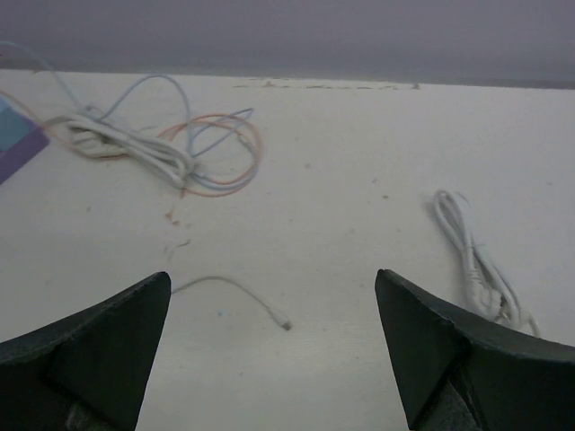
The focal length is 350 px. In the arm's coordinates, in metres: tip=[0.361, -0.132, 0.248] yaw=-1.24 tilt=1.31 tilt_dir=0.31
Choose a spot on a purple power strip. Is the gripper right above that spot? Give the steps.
Purple power strip: pixel (16, 156)
Going straight down, the gripper lands at: (264, 345)
Error right in the image ≈ -0.298 m
Error up in the image ≈ 0.205 m
Image right, in the arm's axes = (cos(yaw), sin(yaw)) = (cos(-1.24), sin(-1.24)) = (0.325, -0.946)
Image up, in the arm's axes = (-sin(yaw), cos(yaw)) = (0.946, 0.325)
Move = error right * image right + error up * image up = -0.298 * (0.325, -0.946) + 0.205 * (0.946, 0.325) = (0.097, 0.349) m
Goal = tip + move = (0.361, -0.132) + (0.097, 0.349) = (0.458, 0.217) m
Length of the move = sqrt(0.097^2 + 0.349^2) = 0.362 m
Lined up (within 0.02 m)? 0.362 >= 0.02, so no
